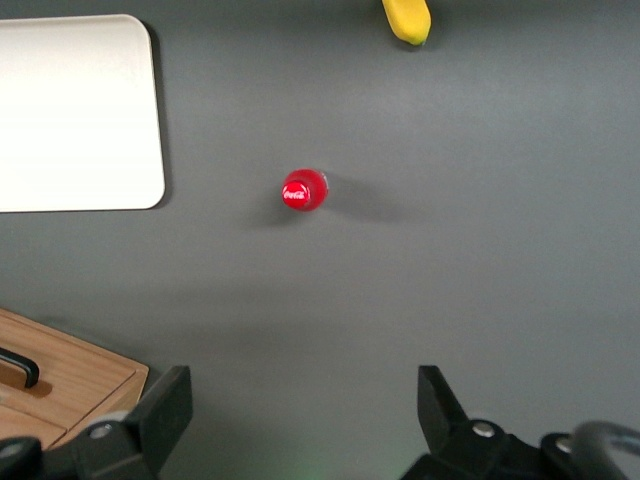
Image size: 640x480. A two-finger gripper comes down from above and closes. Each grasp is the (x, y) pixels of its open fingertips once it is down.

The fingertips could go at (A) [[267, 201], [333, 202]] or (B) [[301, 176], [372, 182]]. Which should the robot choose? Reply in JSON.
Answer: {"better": "A", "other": "finger_hits_object"}

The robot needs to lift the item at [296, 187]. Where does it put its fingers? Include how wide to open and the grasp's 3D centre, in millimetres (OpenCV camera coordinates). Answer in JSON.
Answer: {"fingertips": [[289, 170], [315, 216]], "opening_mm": 59, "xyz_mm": [-25, -53, 439]}

